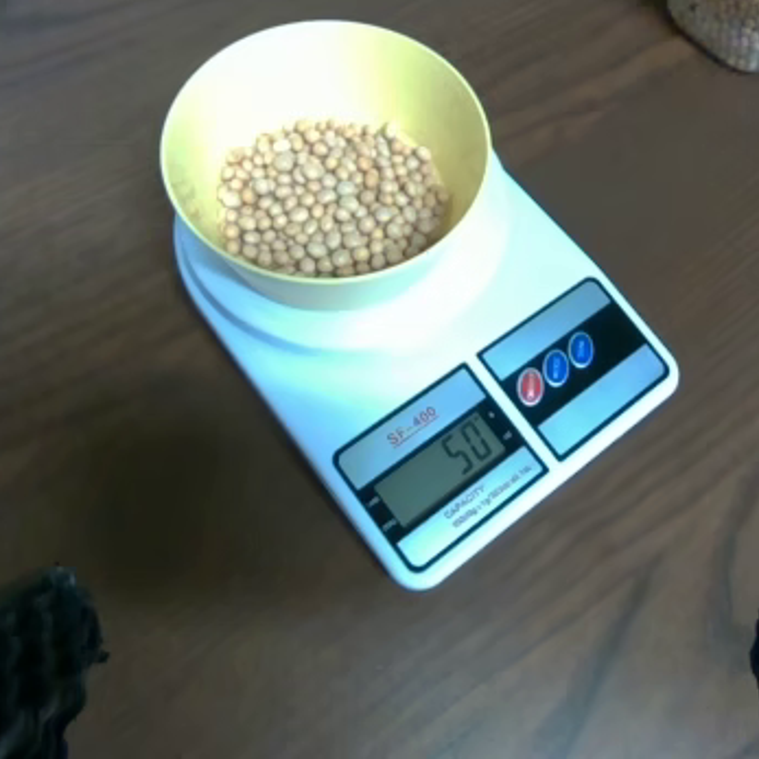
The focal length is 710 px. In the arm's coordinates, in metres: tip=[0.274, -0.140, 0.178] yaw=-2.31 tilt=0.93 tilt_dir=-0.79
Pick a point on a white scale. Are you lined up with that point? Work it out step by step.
White scale: pixel (427, 377)
Going straight down, the gripper lands at: (392, 685)
Gap right in the picture ≈ 0.009 m
Gap up in the picture ≈ 0.113 m
Picture right, in the arm's axes = (cos(yaw), sin(yaw)) = (cos(-2.31), sin(-2.31)) = (-0.674, -0.739)
Picture up, in the arm's axes = (-sin(yaw), cos(yaw)) = (0.739, -0.674)
Move = gap right × picture right + gap up × picture up = 0.009 × (-0.674, -0.739) + 0.113 × (0.739, -0.674) = (0.077, -0.083) m
Goal = tip + move = (0.274, -0.140) + (0.077, -0.083) = (0.351, -0.223) m
Distance to move = √(0.077² + (-0.083)²) = 0.113 m
Lined up (within 0.02 m)? 0.113 ≥ 0.02, so no
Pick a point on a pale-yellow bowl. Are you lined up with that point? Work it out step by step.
Pale-yellow bowl: pixel (322, 165)
Going straight down, the gripper lands at: (392, 685)
Gap right in the picture ≈ -0.037 m
Gap up in the picture ≈ 0.194 m
Picture right, in the arm's axes = (cos(yaw), sin(yaw)) = (cos(-2.31), sin(-2.31)) = (-0.674, -0.739)
Picture up, in the arm's axes = (-sin(yaw), cos(yaw)) = (0.739, -0.674)
Move = gap right × picture right + gap up × picture up = -0.037 × (-0.674, -0.739) + 0.194 × (0.739, -0.674) = (0.168, -0.103) m
Goal = tip + move = (0.274, -0.140) + (0.168, -0.103) = (0.442, -0.243) m
Distance to move = √(0.168² + (-0.103)²) = 0.197 m
Lined up (within 0.02 m)? 0.197 ≥ 0.02, so no
